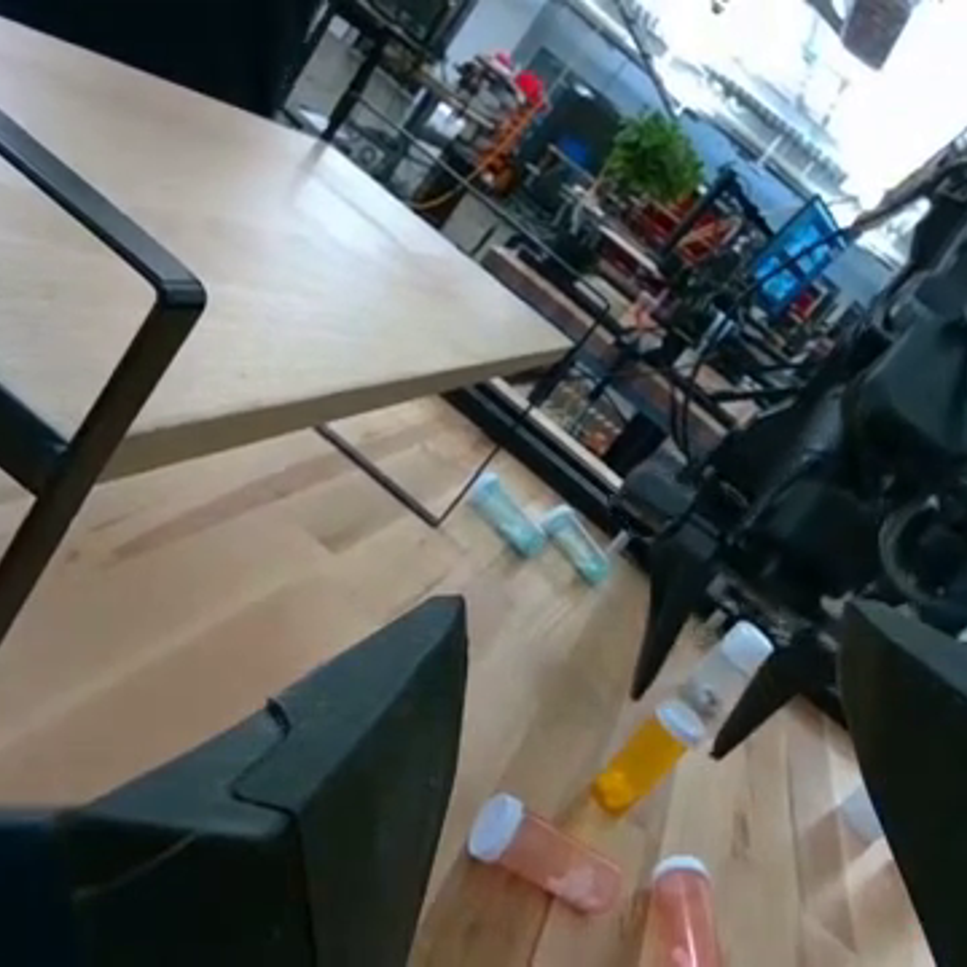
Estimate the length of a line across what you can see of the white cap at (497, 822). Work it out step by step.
Actual span ≈ 2.7 cm
Edges: (478, 860), (511, 795)
Span in the image = √((511 − 478)² + (860 − 795)²) = 73 px
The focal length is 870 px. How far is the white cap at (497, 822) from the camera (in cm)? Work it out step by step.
Distance from the camera = focal length × actual span ÷ span in the image = 870 × 2.7 ÷ 73 = 32.2 cm
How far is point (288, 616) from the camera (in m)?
0.39
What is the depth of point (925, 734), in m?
0.09
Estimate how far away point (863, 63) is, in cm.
389.9
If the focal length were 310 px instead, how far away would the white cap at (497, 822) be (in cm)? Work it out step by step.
Distance from the camera = focal length × actual span ÷ span in the image = 310 × 2.7 ÷ 73 = 11.5 cm
